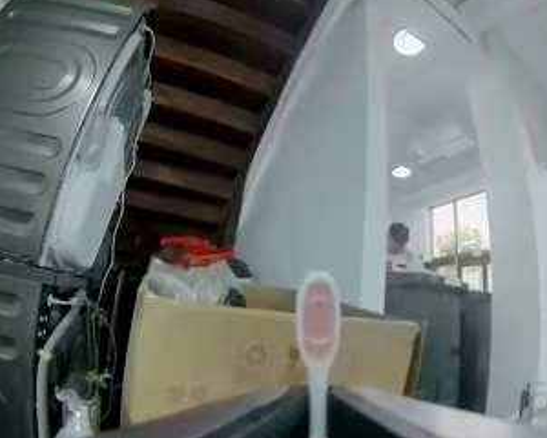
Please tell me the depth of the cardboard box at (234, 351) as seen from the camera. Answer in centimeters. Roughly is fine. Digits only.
37

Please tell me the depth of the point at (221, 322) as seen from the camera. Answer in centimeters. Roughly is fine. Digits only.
37

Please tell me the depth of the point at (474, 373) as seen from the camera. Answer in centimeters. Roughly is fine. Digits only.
103

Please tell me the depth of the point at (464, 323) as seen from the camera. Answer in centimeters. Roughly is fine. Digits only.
111

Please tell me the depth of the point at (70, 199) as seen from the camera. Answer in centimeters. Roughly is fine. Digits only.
61

